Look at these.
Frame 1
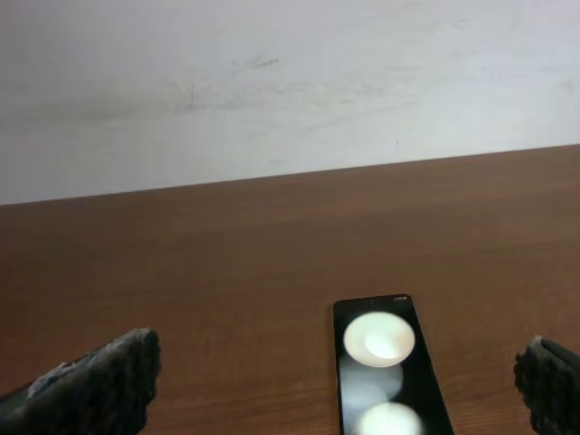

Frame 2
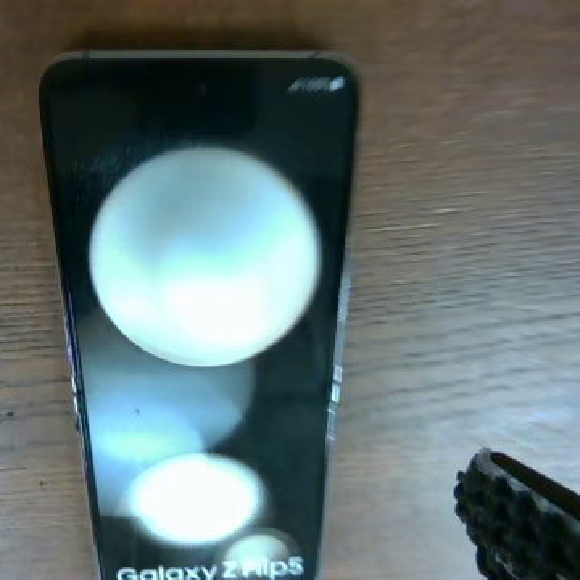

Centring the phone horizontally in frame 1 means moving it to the left.
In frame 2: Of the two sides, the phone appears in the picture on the left.
